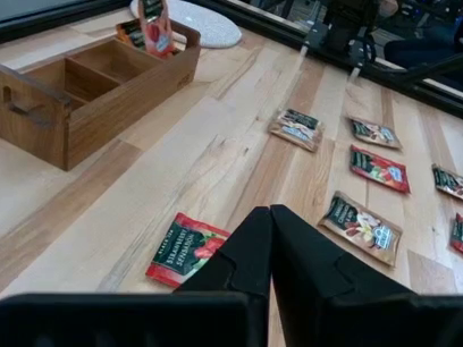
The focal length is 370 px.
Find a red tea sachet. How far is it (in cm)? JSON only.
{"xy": [370, 166], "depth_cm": 44.6}
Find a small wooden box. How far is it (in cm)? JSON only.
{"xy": [66, 103], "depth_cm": 26.5}
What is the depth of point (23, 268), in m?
0.226
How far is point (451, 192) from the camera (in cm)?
45.3
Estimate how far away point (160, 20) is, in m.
0.421
